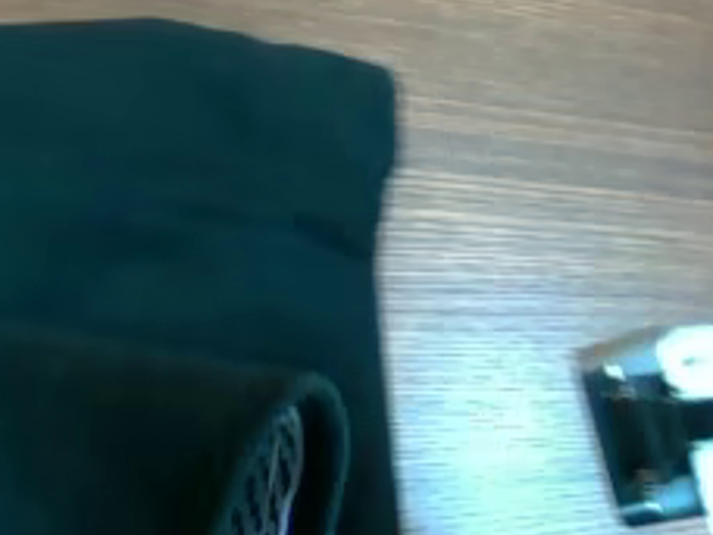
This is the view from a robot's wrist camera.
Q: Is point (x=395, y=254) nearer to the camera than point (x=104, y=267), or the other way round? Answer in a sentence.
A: Point (x=104, y=267) is nearer.
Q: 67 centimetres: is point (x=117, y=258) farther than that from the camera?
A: No.
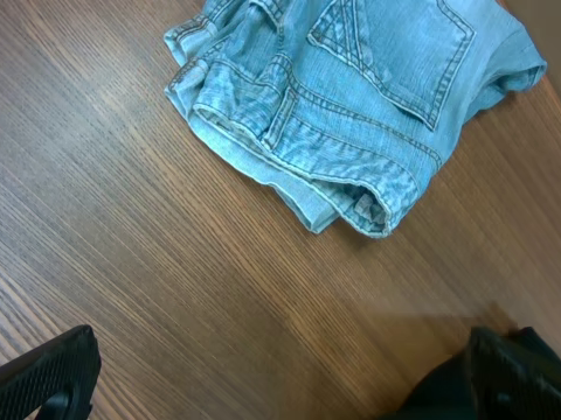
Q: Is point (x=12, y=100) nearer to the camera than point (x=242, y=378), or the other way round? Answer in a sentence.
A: Point (x=12, y=100) is nearer.
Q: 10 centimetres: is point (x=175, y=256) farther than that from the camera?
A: Yes.
